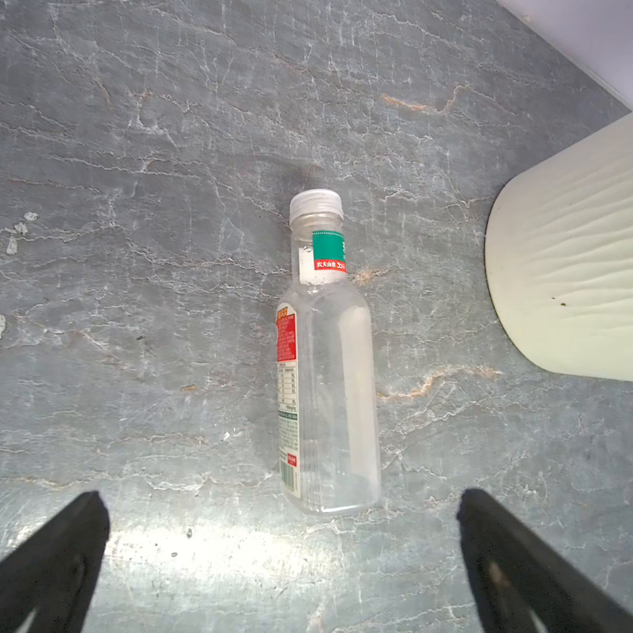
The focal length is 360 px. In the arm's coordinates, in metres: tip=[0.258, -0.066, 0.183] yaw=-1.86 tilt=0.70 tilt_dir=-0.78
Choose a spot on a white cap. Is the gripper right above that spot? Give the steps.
White cap: at (316, 201)
Going straight down, the gripper lands at: (180, 422)
Offset right in the picture ≈ 0.080 m
Offset up in the picture ≈ 0.143 m
Picture right, in the arm's axes = (cos(yaw), sin(yaw)) = (cos(-1.86), sin(-1.86)) = (-0.285, -0.958)
Picture up, in the arm's axes = (-sin(yaw), cos(yaw)) = (0.958, -0.285)
Move = offset right × picture right + offset up × picture up = 0.080 × (-0.285, -0.958) + 0.143 × (0.958, -0.285) = (0.114, -0.117) m
Target = tip + move = (0.258, -0.066) + (0.114, -0.117) = (0.372, -0.183) m
Distance to move = √(0.114² + (-0.117)²) = 0.163 m
Lined up (within 0.02 m)? 0.163 ≥ 0.02, so no
